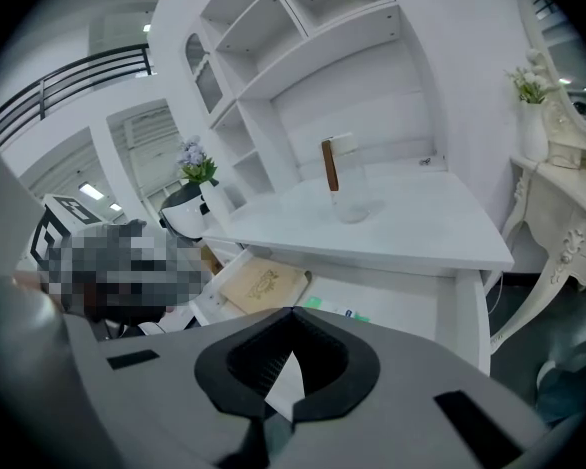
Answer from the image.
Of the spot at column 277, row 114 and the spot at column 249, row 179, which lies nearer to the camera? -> The spot at column 277, row 114.
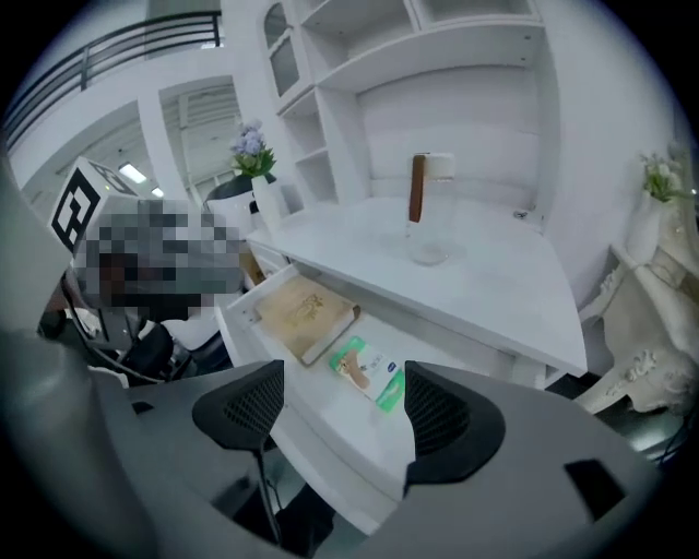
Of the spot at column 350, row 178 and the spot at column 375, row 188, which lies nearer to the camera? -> The spot at column 350, row 178.
